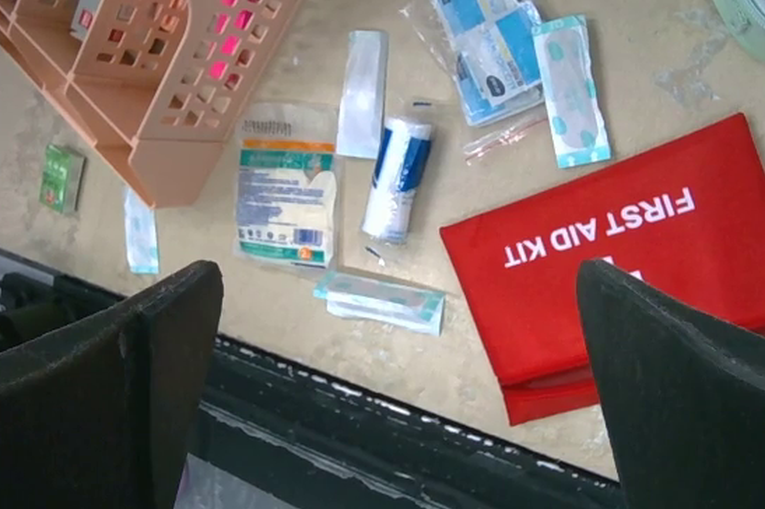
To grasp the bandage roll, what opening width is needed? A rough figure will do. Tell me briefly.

About 3 cm.

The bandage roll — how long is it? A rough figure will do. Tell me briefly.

Roughly 8 cm.

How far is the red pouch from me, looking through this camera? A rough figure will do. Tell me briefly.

It's roughly 34 cm from the lens.

